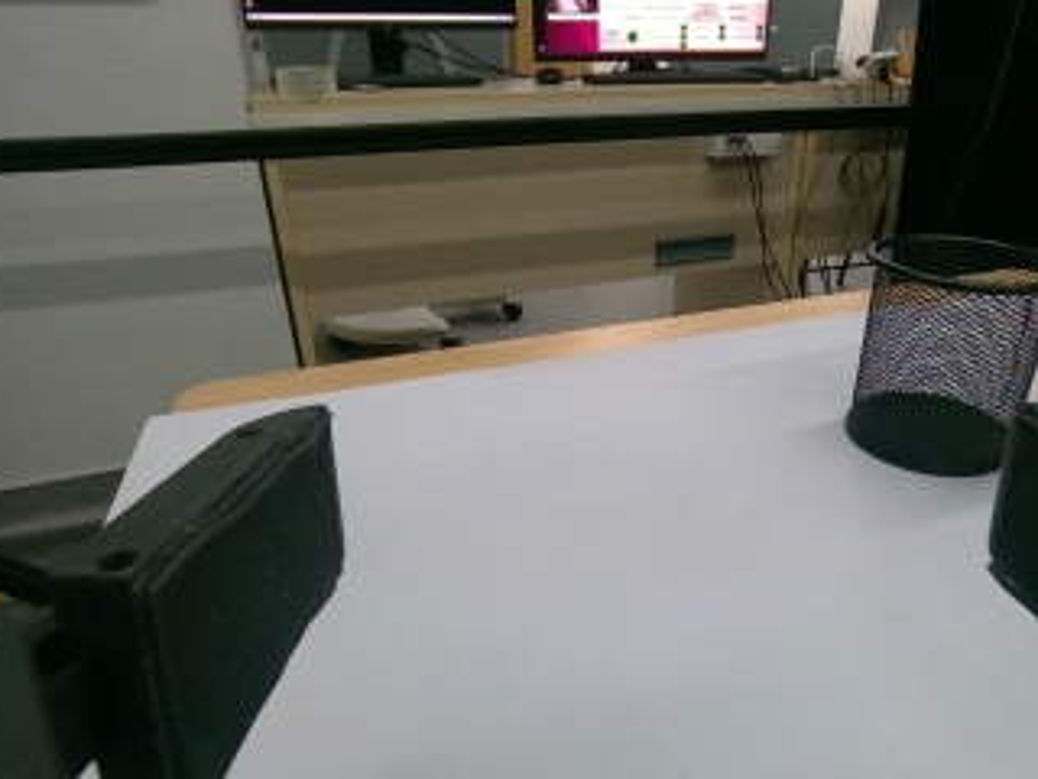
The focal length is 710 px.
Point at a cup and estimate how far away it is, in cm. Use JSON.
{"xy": [961, 300], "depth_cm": 30.4}
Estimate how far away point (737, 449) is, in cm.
36.7
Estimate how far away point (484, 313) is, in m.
2.33
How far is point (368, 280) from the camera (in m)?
1.46
